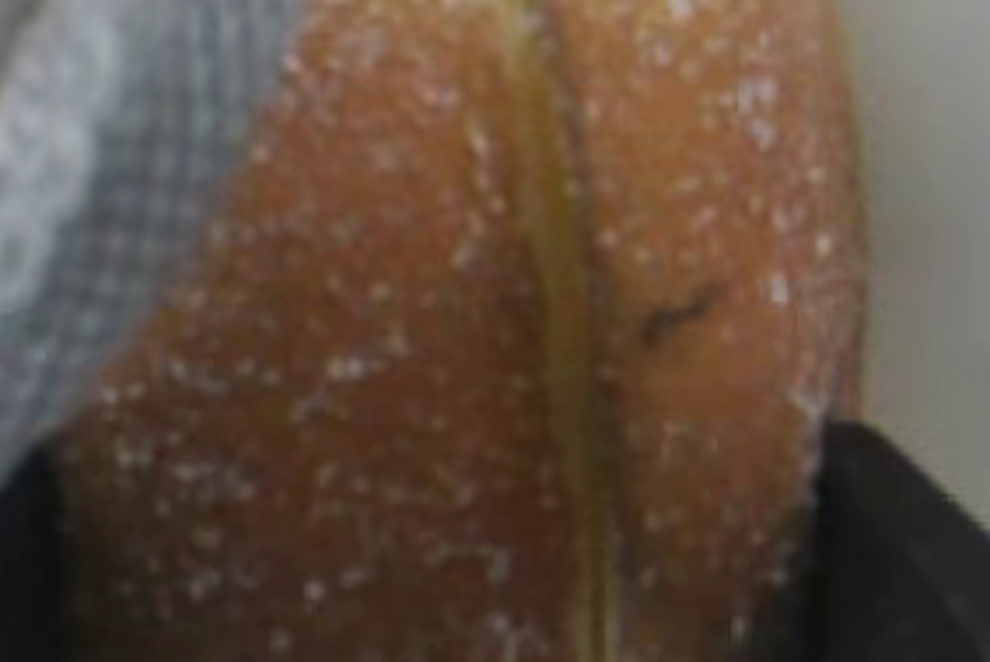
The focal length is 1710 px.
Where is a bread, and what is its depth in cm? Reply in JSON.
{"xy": [432, 488], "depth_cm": 10.0}
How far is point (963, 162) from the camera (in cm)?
13.1
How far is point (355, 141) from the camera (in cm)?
9.8
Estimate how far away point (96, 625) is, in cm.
10.8
